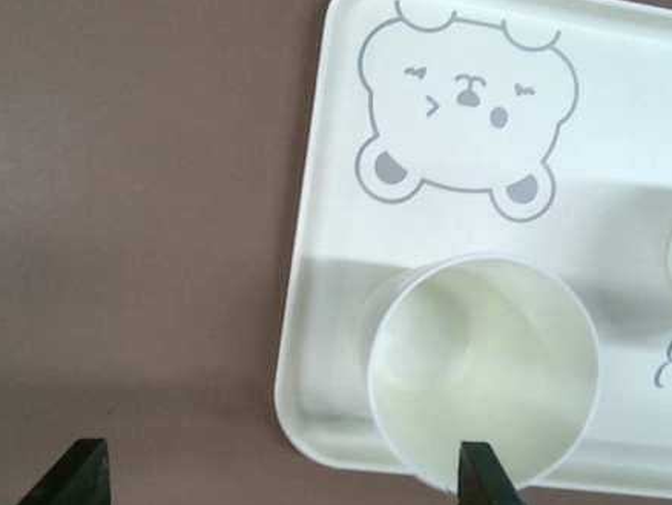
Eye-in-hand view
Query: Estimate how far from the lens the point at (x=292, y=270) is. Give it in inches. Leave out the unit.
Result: 10.0
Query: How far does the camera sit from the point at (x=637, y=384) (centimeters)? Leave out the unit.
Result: 28.5
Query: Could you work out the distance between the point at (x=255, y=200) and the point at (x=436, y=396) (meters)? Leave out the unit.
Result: 0.120
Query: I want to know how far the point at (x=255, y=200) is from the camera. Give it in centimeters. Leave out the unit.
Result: 26.2
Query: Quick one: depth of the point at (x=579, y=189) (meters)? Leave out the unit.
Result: 0.279
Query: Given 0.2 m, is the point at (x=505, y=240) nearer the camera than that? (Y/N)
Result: N.
